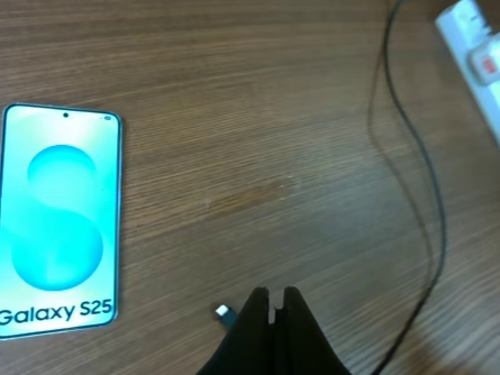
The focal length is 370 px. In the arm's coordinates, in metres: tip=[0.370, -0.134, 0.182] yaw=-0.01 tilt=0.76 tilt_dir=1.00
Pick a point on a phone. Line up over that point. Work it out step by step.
Phone: pixel (52, 289)
Where the gripper would land: (158, 261)
Gap right in the picture ≈ -0.066 m
Gap up in the picture ≈ -0.016 m
Picture right, in the arm's axes = (cos(yaw), sin(yaw)) = (cos(-0.01), sin(-0.01)) = (1.000, -0.010)
Picture up, in the arm's axes = (-sin(yaw), cos(yaw)) = (0.010, 1.000)
Move = gap right × picture right + gap up × picture up = -0.066 × (1.000, -0.010) + (-0.016) × (0.010, 1.000) = (-0.066, -0.015) m
Target = tip + move = (0.370, -0.134) + (-0.066, -0.015) = (0.304, -0.149) m
Distance to move = √((-0.066)² + (-0.015)²) = 0.068 m
Already lined up (within 0.02 m)? 0.068 ≥ 0.02, so no
